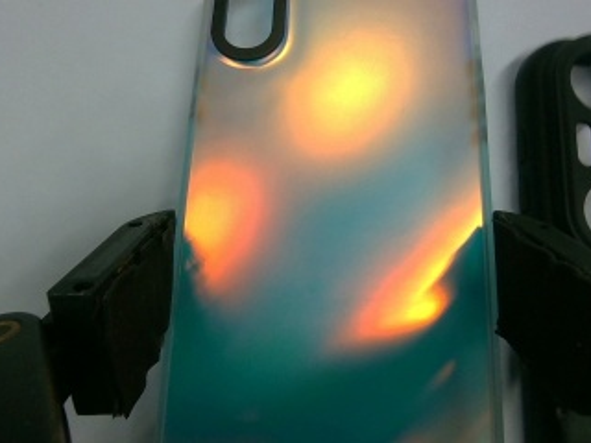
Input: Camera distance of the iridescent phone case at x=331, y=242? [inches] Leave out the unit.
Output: 3.5
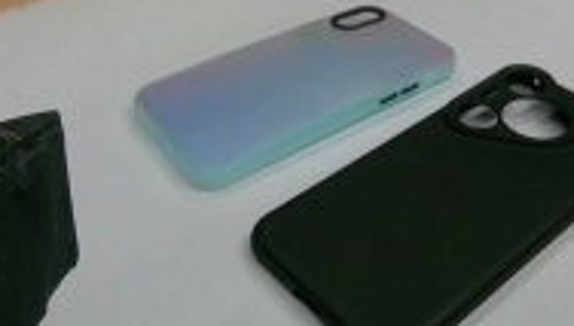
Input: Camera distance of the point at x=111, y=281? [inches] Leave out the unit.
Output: 9.7
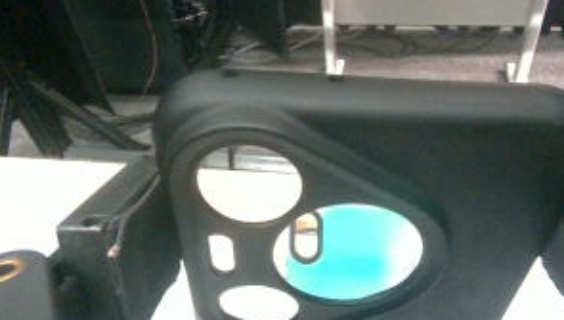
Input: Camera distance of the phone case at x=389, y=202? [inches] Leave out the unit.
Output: 2.8
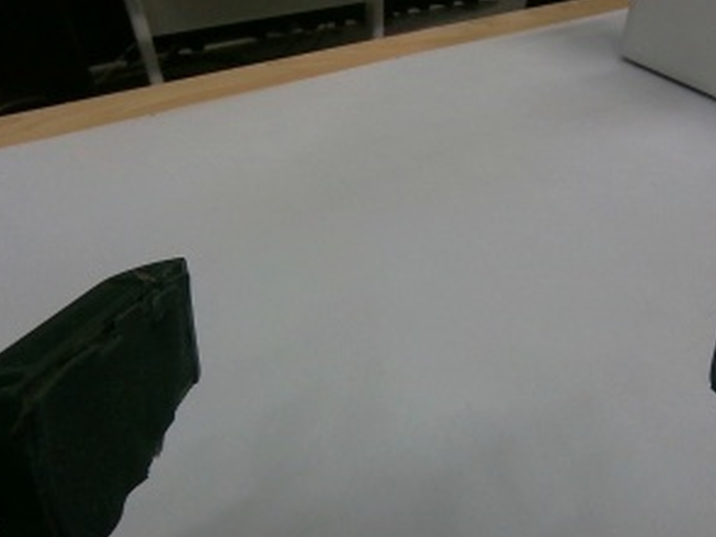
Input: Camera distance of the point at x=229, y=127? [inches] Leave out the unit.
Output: 14.0
